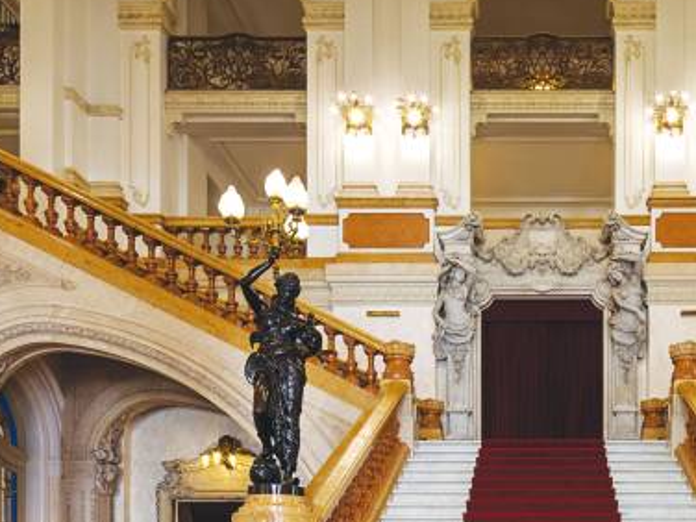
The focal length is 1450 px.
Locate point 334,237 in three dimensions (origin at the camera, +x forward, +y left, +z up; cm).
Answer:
(1557, 14, 25)

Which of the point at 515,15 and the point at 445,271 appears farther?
the point at 515,15

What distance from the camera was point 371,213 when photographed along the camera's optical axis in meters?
15.5

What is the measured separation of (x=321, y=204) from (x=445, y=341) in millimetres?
2010

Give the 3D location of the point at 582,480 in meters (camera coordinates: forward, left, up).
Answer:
(12.09, -1.96, -1.84)

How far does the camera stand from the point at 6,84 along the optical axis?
16902 mm

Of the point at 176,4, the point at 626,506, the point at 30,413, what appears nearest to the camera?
the point at 626,506

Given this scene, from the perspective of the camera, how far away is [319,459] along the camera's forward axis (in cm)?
1207

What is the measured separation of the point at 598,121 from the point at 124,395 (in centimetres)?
595

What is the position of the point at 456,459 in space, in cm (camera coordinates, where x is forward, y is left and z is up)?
(1259, -94, -172)

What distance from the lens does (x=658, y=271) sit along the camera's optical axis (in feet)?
49.1

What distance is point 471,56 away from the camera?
16423 mm

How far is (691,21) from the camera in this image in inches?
605

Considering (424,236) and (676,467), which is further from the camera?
(424,236)

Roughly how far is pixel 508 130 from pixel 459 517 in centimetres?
753

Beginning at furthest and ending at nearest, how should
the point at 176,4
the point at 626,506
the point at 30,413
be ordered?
the point at 176,4 → the point at 30,413 → the point at 626,506

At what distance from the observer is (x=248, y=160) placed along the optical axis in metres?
20.5

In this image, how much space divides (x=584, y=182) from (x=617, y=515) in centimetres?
1019

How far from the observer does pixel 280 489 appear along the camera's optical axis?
27.5ft

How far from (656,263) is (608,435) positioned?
192 cm

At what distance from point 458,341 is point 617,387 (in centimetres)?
176

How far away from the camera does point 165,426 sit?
15.6 meters

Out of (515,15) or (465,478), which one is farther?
(515,15)
